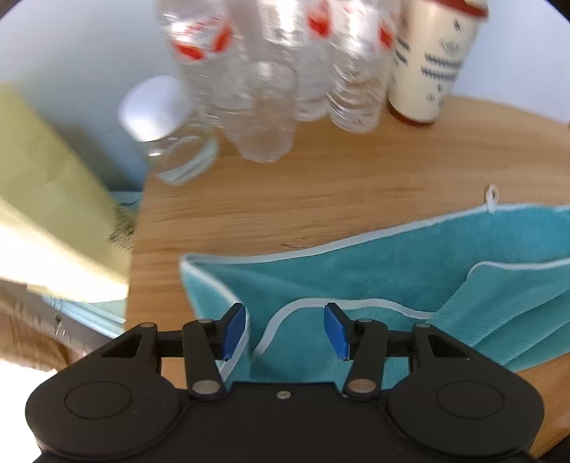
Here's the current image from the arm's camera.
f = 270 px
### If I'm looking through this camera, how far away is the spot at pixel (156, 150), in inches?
8.7

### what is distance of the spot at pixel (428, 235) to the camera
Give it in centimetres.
21.3

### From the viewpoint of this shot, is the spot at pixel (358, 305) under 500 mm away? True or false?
True

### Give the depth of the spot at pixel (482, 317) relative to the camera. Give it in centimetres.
16.9

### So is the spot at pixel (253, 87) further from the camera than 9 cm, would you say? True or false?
True

